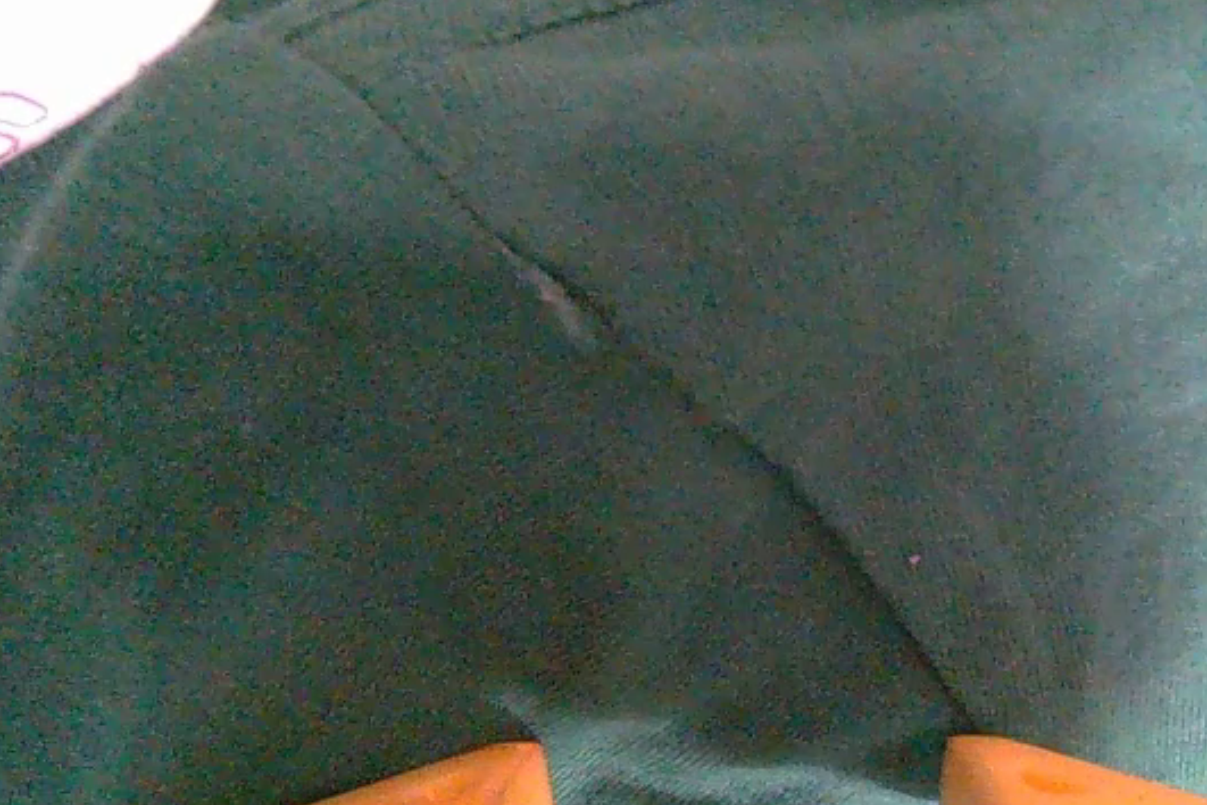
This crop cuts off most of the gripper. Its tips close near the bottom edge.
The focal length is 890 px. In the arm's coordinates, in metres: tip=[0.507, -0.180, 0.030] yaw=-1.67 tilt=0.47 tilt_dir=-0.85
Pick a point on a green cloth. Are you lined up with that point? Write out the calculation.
Green cloth: pixel (737, 355)
Spot straight below the gripper: (745, 778)
Gap right in the picture ~ 0.000 m
Gap up in the picture ~ 0.044 m
Picture right, in the arm's axes = (cos(yaw), sin(yaw)) = (cos(-1.67), sin(-1.67)) = (-0.099, -0.995)
Picture up, in the arm's axes = (-sin(yaw), cos(yaw)) = (0.995, -0.099)
Move = gap right * picture right + gap up * picture up = 0.000 * (-0.099, -0.995) + 0.044 * (0.995, -0.099) = (0.044, -0.004) m
Target = tip + move = (0.507, -0.180) + (0.044, -0.004) = (0.551, -0.184) m
Length of the move = sqrt(0.044**2 + (-0.004)**2) = 0.044 m
Lined up (within 0.02 m)? 0.044 >= 0.02, so no
